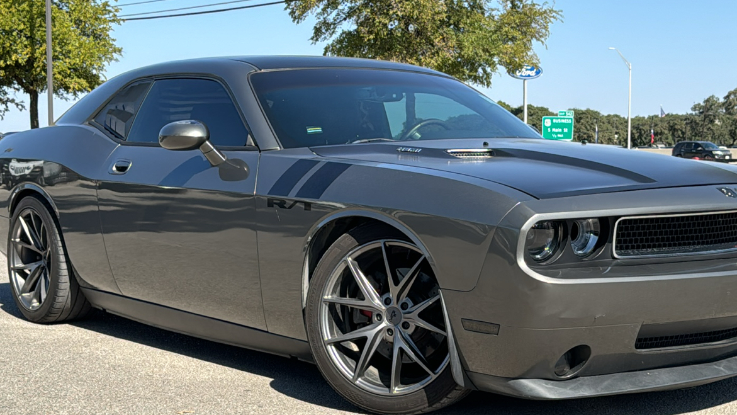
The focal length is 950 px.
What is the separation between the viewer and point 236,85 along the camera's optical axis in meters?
4.47

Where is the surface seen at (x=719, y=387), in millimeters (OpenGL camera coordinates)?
(1523, -782, -4050)

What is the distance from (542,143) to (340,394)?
1.55 m

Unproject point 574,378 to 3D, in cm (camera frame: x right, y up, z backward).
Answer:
(72, -60, -328)

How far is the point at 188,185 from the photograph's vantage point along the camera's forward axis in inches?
171

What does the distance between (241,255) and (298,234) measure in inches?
14.7

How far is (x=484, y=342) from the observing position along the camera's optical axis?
10.6 ft

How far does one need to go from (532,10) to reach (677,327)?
106 feet

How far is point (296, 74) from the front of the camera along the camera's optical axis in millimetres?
4568

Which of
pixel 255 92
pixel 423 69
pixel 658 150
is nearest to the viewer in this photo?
pixel 255 92

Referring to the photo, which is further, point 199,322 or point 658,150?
point 658,150

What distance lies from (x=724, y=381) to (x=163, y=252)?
2.63 metres

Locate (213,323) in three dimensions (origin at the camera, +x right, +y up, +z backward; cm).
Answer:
(-70, -53, -436)

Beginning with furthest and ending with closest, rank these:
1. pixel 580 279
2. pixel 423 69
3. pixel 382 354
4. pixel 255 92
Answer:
pixel 423 69, pixel 255 92, pixel 382 354, pixel 580 279

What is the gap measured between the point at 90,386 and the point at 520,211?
2206 millimetres

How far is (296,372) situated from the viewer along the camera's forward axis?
4.46 m

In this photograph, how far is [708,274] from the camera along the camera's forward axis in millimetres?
3228

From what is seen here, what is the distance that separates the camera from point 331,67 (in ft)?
15.5

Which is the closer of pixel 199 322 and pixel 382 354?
pixel 382 354

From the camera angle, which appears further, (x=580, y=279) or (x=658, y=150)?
(x=658, y=150)

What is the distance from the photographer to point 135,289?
478 centimetres

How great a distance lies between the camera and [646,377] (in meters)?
3.30

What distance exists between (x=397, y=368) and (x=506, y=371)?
51 cm
